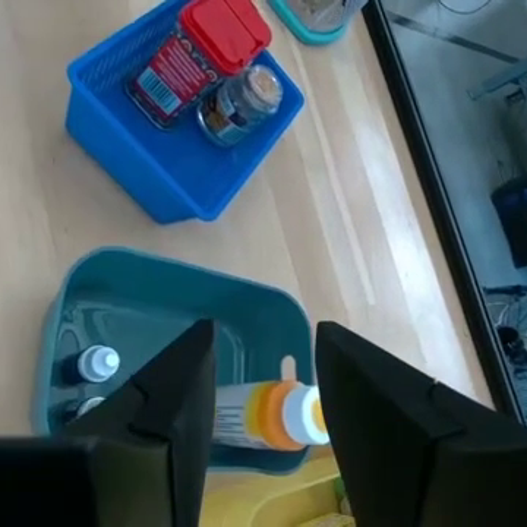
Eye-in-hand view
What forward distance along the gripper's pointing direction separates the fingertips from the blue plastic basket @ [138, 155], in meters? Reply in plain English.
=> Only counting the approach direction, the blue plastic basket @ [138, 155] is forward of the fingertip plane by 0.167 m.
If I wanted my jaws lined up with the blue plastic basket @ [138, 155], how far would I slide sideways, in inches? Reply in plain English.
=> With respect to the gripper tips, the lateral displacement of the blue plastic basket @ [138, 155] is 2.3 in left.
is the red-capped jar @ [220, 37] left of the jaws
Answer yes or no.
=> yes
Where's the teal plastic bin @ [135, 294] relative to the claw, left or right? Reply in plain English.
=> The side of the gripper that the teal plastic bin @ [135, 294] is on is the left.
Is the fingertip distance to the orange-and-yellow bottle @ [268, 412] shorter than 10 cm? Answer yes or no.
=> no
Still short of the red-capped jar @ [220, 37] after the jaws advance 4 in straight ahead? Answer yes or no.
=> yes
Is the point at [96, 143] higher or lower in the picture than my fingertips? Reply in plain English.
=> In the picture, the point at [96, 143] appears higher than the fingertips.
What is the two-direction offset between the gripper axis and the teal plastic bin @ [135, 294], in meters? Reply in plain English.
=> In gripper coordinates, pointing the fingers straight at the teal plastic bin @ [135, 294] calls for a shift of 0.064 m left and 0.059 m down.
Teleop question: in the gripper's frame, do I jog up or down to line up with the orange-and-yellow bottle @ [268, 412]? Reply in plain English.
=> In the gripper's own frame, pointing straight at the orange-and-yellow bottle @ [268, 412] requires the gripper to move down.
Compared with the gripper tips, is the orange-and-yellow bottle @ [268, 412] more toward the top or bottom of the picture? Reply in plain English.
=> The orange-and-yellow bottle @ [268, 412] is nearer the bottom of the picture than the gripper tips.
